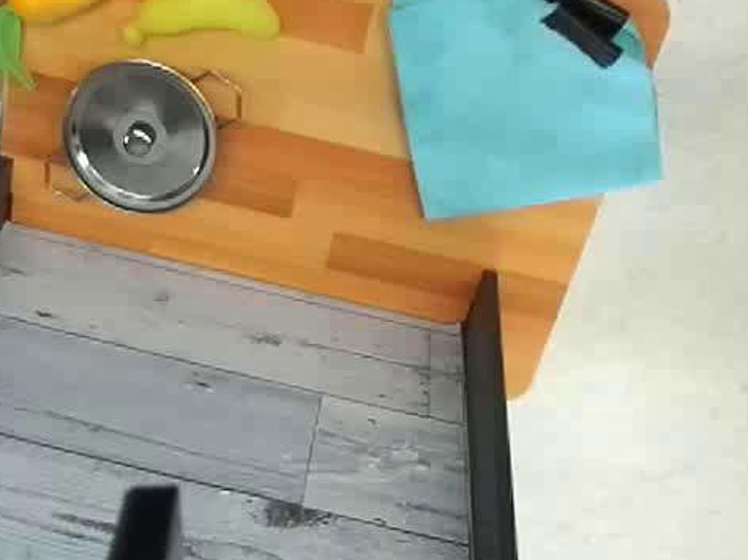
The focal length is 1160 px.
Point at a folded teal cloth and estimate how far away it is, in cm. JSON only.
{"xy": [516, 104], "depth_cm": 70.8}
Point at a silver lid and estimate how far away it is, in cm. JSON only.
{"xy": [141, 136], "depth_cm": 75.0}
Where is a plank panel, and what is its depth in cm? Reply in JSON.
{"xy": [212, 444], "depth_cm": 63.2}
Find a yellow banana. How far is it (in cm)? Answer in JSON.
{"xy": [209, 8], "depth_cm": 70.0}
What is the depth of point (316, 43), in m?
0.720
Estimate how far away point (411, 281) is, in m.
0.797
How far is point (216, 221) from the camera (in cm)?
79.0
